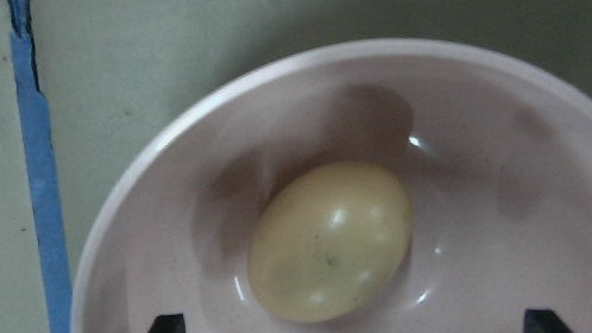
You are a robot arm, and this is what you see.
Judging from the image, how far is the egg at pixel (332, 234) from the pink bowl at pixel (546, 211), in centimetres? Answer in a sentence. The estimated distance from the pink bowl at pixel (546, 211) to the egg at pixel (332, 234) is 6.5 centimetres.
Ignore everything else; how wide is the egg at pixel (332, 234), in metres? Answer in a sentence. The egg at pixel (332, 234) is approximately 0.058 metres in width.
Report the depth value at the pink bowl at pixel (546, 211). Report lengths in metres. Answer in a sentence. The pink bowl at pixel (546, 211) sits 0.165 metres from the camera.
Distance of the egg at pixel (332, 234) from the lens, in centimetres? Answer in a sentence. The egg at pixel (332, 234) sits 16.5 centimetres from the camera.
